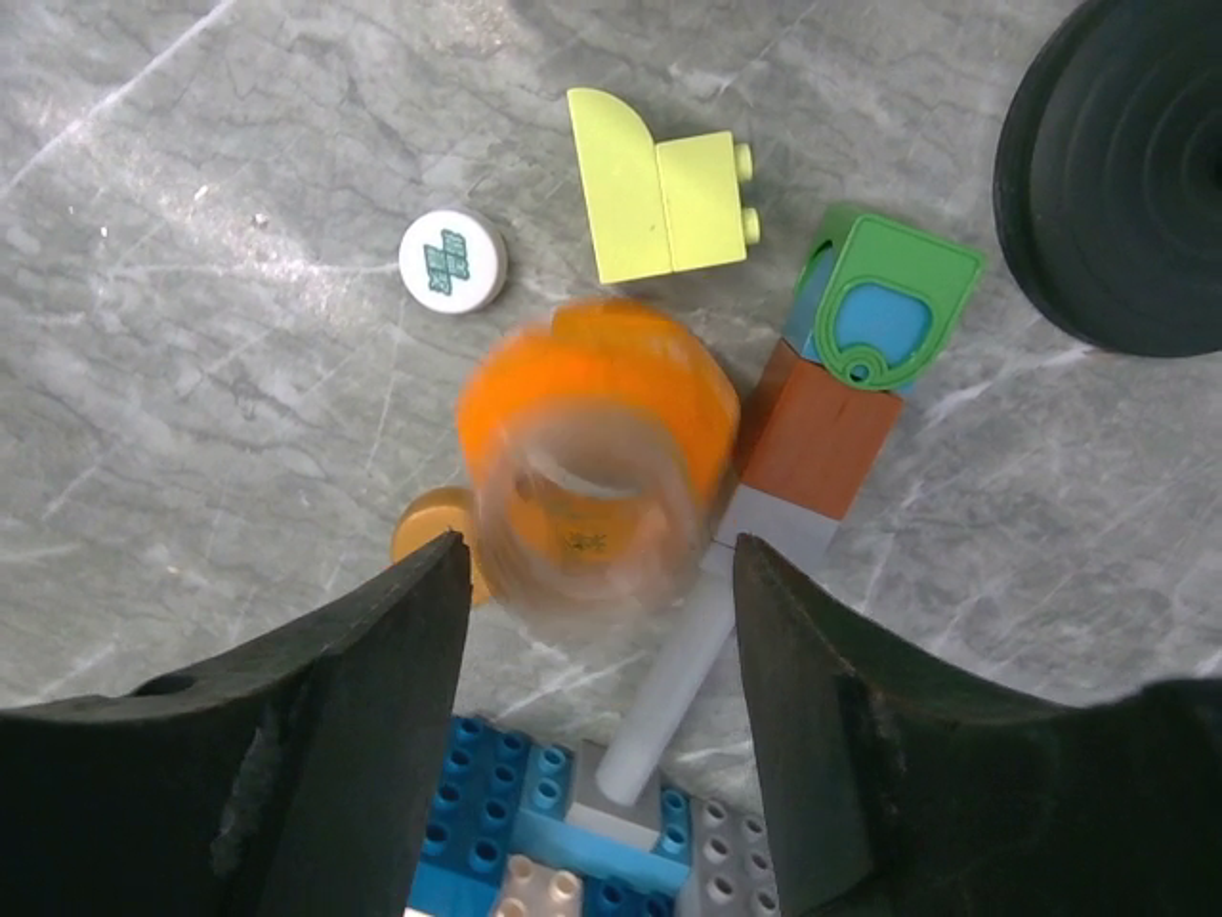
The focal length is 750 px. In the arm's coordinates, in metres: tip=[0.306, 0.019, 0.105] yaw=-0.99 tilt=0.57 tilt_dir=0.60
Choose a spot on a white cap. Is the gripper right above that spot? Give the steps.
White cap: pixel (451, 253)
Spot straight below the gripper: (615, 423)
Error right in the picture ≈ -0.045 m
Error up in the picture ≈ 0.053 m
Picture right, in the arm's axes = (cos(yaw), sin(yaw)) = (cos(-0.99), sin(-0.99)) = (0.549, -0.836)
Picture up, in the arm's axes = (-sin(yaw), cos(yaw)) = (0.836, 0.549)
Move = error right × picture right + error up × picture up = -0.045 × (0.549, -0.836) + 0.053 × (0.836, 0.549) = (0.020, 0.067) m
Target = tip + move = (0.306, 0.019) + (0.020, 0.067) = (0.326, 0.086) m
Length of the move = √(0.020² + 0.067²) = 0.070 m
Lined up (within 0.02 m)? 0.070 ≥ 0.02, so no
